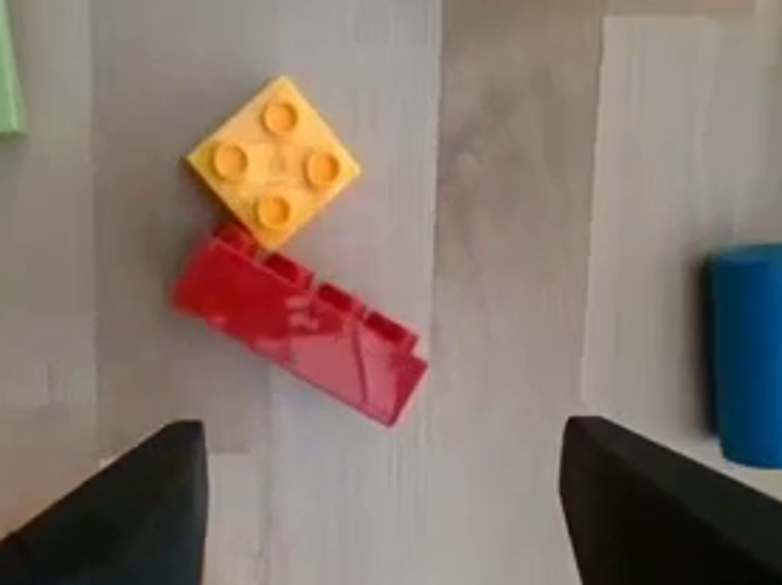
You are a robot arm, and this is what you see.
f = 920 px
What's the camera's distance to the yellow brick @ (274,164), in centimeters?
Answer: 22.7 centimeters
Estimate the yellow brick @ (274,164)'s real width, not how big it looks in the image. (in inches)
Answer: 1.2 inches
